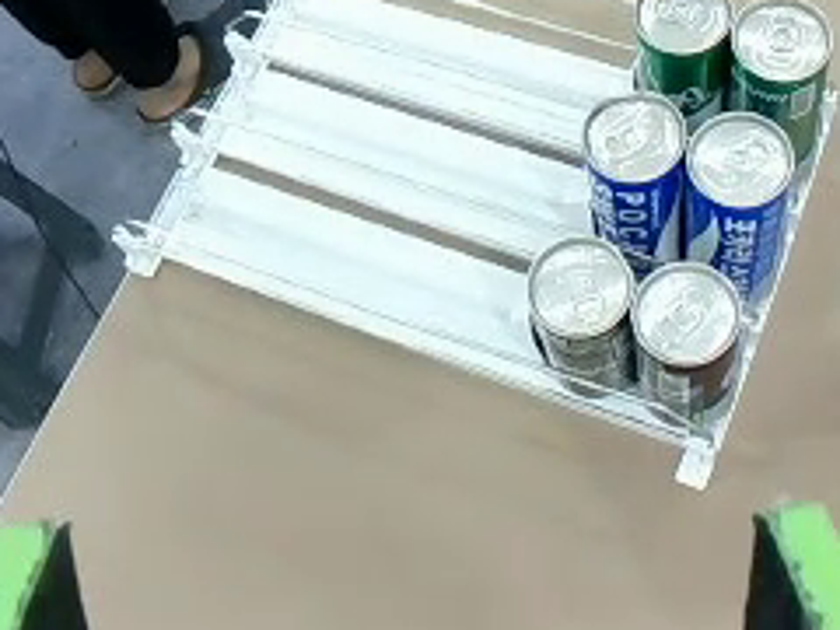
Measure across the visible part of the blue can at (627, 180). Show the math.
Real size ≈ 4.6 cm
Edges: (589, 180), (684, 180)
Apparent size = 684 − 589 = 95 px
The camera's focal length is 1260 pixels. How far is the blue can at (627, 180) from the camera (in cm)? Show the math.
Depth = focal length × real size ÷ apparent size = 1260 × 4.6 ÷ 95 = 61.0 cm
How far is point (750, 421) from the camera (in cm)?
66.5
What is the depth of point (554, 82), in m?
0.78
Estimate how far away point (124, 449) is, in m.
0.72
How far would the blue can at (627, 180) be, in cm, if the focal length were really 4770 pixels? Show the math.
Depth = focal length × real size ÷ apparent size = 4770 × 4.6 ÷ 95 = 231.0 cm
